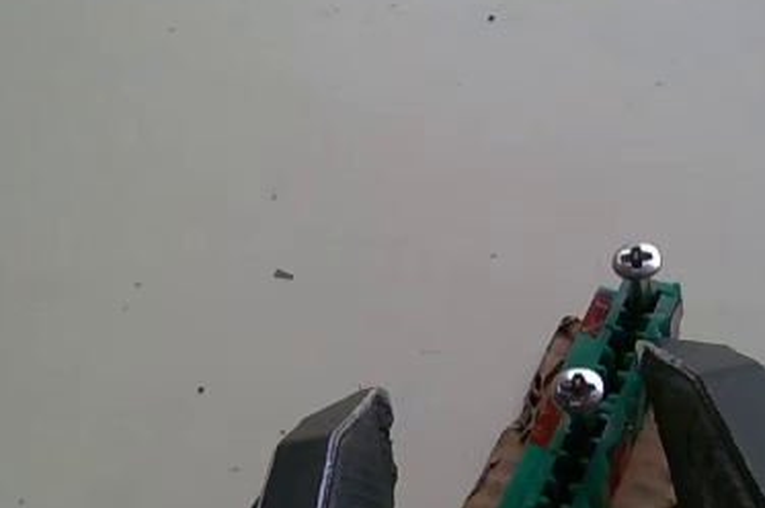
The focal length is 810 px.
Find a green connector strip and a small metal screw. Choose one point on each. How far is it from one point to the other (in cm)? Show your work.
Green connector strip: pixel (554, 502), depth ≈ 10.1 cm
Small metal screw: pixel (577, 390), depth ≈ 10.1 cm
Gap across the image ≈ 1.4 cm
Depth gap = 10.1 − 10.1 = 0.0 cm
Straight-line distance = √(gap across the image² + depth gap²) = √(1.4² + 0.0²) = 1.4 cm
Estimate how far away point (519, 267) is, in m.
0.127
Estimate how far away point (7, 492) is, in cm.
11.4
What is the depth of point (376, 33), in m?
0.156
